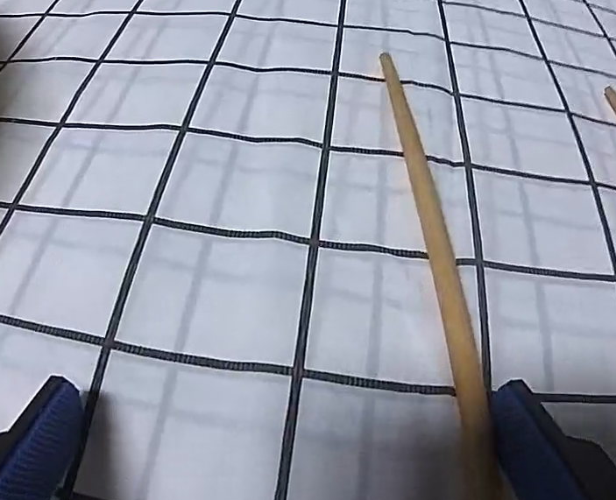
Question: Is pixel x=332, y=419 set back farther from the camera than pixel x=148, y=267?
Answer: No

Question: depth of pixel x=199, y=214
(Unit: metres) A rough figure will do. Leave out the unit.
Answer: 0.15

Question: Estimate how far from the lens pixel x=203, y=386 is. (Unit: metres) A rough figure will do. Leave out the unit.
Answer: 0.12

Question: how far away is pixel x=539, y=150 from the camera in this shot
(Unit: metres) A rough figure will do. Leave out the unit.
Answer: 0.18

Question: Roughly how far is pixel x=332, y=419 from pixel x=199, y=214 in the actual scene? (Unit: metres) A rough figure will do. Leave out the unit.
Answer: 0.07

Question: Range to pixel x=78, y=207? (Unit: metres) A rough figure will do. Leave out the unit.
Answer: 0.15

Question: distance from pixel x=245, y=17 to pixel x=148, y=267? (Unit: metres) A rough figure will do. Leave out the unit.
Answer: 0.13

